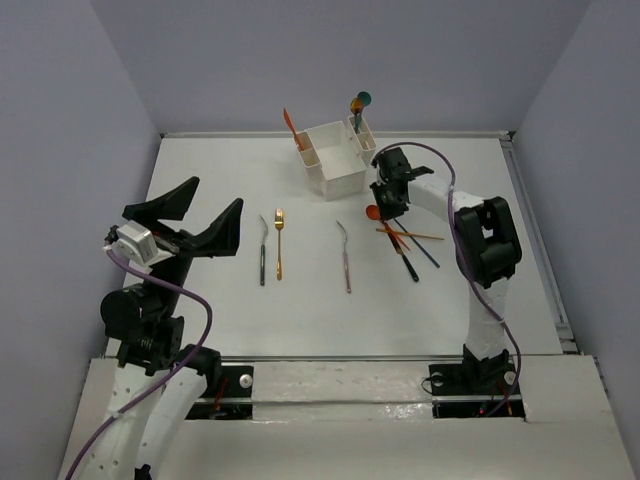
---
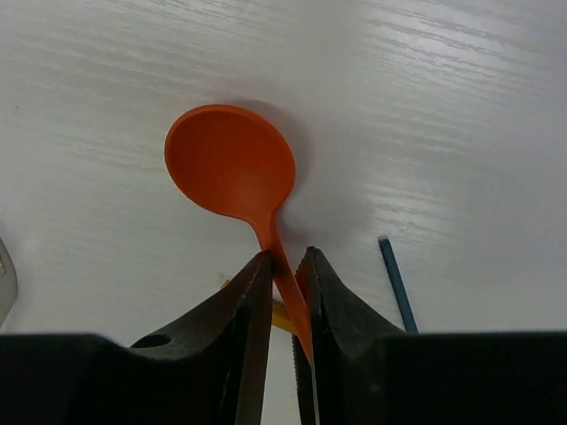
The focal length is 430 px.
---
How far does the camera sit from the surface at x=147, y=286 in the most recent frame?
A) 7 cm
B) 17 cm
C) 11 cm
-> B) 17 cm
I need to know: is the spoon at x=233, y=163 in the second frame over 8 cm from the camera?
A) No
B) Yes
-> B) Yes
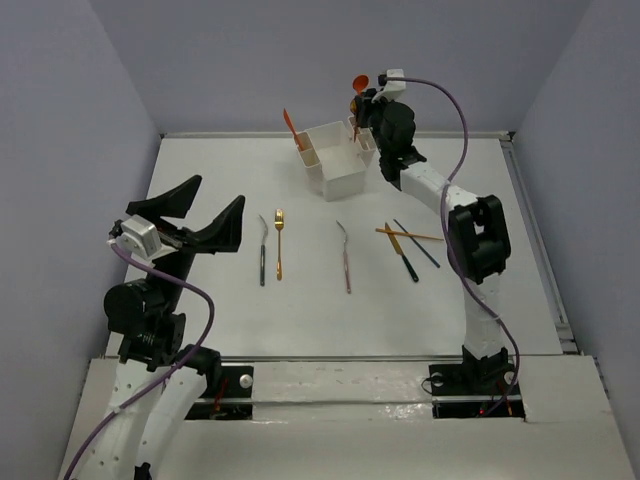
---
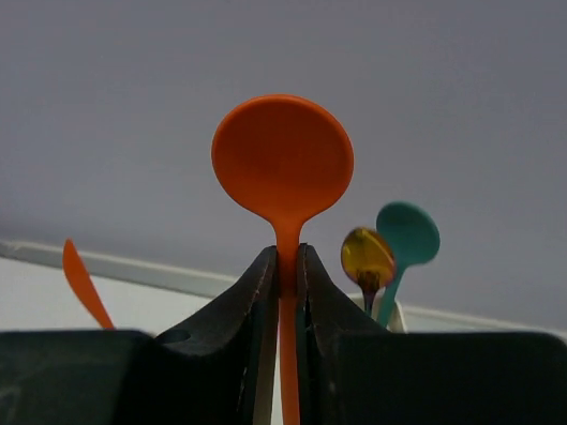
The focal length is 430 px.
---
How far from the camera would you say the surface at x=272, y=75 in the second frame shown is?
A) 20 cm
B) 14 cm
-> B) 14 cm
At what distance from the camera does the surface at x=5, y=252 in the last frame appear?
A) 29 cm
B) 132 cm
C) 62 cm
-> C) 62 cm
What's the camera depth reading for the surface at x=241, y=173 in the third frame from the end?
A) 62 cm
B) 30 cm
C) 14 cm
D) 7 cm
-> C) 14 cm
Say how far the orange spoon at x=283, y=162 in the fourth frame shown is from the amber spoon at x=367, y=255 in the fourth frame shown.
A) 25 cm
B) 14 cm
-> B) 14 cm
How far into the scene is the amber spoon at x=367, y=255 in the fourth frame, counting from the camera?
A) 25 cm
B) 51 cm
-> A) 25 cm
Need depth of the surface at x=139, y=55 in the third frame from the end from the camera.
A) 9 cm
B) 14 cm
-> B) 14 cm
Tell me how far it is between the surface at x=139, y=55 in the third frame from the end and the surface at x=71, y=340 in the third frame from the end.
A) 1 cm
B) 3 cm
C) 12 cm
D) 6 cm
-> C) 12 cm
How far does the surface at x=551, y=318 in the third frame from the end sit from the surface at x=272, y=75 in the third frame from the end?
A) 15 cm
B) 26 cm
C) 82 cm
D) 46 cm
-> A) 15 cm
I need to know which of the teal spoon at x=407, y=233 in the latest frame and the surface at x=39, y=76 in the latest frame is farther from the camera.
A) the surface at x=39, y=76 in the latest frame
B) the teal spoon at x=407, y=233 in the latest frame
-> A) the surface at x=39, y=76 in the latest frame
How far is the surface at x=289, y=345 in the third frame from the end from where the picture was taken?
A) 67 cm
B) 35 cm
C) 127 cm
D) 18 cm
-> D) 18 cm
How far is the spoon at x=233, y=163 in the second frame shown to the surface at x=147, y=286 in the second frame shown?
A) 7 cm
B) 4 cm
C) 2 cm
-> A) 7 cm
